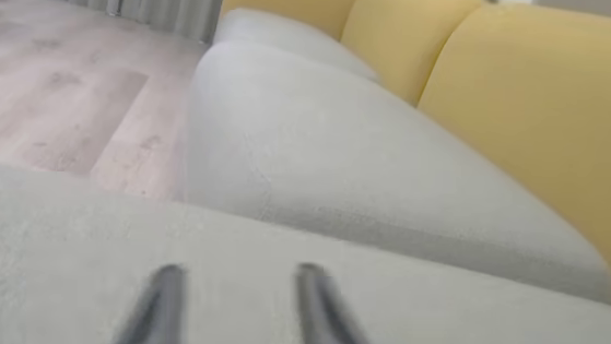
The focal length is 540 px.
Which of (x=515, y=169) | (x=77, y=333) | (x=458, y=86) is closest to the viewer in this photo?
(x=77, y=333)

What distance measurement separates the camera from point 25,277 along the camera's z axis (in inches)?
9.92

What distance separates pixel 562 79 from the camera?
1130mm

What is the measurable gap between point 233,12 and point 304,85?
1.734 metres

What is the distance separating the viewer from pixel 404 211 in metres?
0.676

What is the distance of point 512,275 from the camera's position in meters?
0.705

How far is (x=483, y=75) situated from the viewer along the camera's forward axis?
1.431 m

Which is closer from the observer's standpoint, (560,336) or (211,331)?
(211,331)

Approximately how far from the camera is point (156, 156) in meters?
1.493

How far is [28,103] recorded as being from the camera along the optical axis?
60.84 inches

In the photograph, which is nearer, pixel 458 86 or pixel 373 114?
pixel 373 114

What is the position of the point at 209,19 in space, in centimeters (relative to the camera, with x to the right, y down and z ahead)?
(-63.8, -99.7, 359.2)

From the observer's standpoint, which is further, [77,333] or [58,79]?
[58,79]

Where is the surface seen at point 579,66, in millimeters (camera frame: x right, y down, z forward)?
(506, -193, 1090)

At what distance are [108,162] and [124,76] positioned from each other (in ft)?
3.065

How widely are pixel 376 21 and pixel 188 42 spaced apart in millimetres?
1476

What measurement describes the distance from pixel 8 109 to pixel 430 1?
1.387 metres

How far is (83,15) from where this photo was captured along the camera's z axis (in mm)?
3114

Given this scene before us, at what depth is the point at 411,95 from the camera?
1807 mm

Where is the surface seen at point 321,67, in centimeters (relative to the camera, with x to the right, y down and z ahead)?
(3.7, -26.8, 144.4)

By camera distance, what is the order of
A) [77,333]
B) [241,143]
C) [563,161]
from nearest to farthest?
[77,333] → [241,143] → [563,161]

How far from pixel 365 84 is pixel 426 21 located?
0.537 metres

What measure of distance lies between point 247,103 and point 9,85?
1.086 metres
